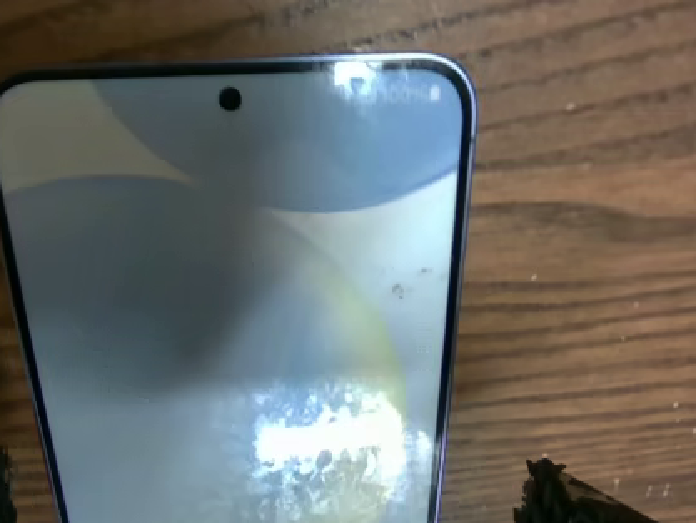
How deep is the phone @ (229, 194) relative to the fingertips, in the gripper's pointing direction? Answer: 1.8 cm
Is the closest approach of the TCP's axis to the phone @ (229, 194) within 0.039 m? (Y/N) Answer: N
